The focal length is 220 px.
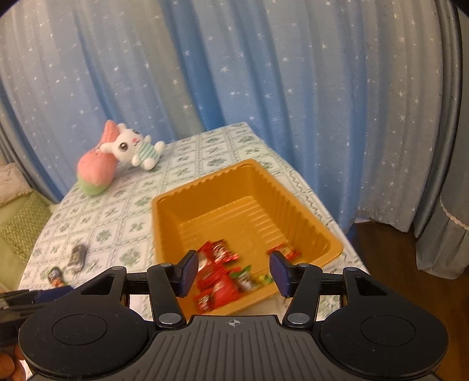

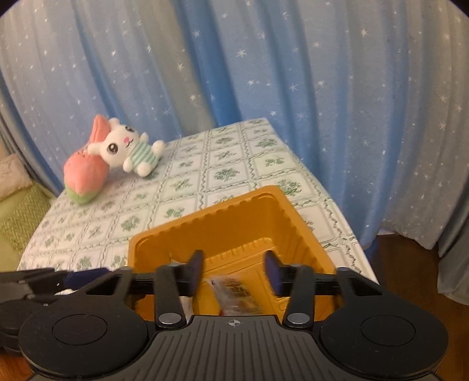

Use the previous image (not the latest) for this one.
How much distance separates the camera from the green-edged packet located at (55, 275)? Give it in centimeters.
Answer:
Approx. 34.6 centimetres
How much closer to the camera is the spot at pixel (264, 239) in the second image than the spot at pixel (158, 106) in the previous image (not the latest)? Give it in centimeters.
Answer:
51.7 centimetres
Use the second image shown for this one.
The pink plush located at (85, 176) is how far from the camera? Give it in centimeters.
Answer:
Approx. 44.2 centimetres
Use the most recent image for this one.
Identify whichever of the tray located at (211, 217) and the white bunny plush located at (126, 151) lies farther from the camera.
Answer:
The white bunny plush
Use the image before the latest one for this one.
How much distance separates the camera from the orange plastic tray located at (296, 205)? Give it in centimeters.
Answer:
Approx. 28.9 centimetres
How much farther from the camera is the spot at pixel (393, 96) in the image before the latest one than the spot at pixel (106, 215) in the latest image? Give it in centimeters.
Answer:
23.9 centimetres
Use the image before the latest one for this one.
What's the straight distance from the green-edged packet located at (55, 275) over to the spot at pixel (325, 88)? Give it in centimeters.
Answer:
Approx. 98.5 centimetres
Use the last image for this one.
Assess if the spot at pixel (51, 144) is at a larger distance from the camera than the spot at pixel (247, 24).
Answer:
Yes
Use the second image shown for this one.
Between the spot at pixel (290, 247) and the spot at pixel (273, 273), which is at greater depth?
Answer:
The spot at pixel (290, 247)
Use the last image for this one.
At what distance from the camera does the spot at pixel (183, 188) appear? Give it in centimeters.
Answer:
Approx. 43.9 centimetres
